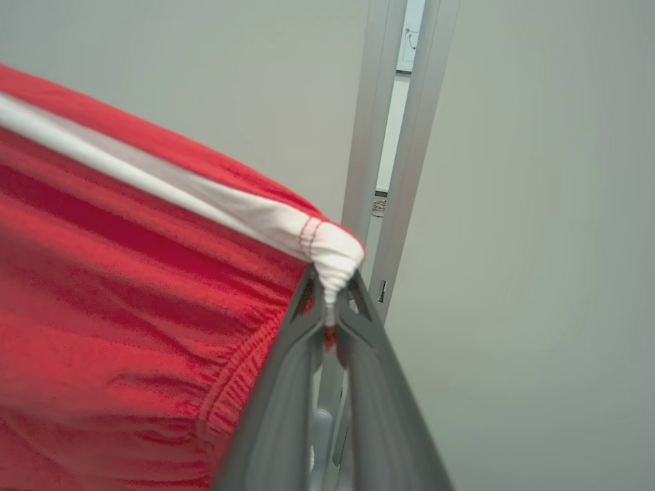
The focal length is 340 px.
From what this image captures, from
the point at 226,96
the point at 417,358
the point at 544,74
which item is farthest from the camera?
the point at 417,358

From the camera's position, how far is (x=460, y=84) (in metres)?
0.355

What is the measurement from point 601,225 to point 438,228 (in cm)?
17.8

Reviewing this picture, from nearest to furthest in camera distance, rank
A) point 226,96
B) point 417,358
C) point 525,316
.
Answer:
point 226,96 < point 525,316 < point 417,358

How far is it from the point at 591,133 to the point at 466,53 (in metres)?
0.154

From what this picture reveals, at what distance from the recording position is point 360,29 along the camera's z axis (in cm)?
35.0

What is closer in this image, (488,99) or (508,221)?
(488,99)

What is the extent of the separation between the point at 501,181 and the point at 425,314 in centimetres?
19.8

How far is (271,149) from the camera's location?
40.8cm

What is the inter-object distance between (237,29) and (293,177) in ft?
0.567

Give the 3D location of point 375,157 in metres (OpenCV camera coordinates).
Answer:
(0.058, -0.106, 0.406)

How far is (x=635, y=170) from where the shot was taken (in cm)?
35.1

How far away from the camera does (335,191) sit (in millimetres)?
419

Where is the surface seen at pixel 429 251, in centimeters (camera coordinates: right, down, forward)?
(13.0, 0.8, 43.4)

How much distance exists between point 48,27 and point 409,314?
606mm

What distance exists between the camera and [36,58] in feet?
1.374

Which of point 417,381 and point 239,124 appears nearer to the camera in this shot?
point 239,124

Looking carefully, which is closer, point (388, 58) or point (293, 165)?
point (388, 58)

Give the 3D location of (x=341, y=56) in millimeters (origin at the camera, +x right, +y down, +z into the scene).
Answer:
(15, -205, 360)

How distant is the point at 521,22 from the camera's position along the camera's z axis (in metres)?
0.324

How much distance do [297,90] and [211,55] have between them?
0.350 ft

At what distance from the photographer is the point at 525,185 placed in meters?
0.381

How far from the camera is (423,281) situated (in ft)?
1.479
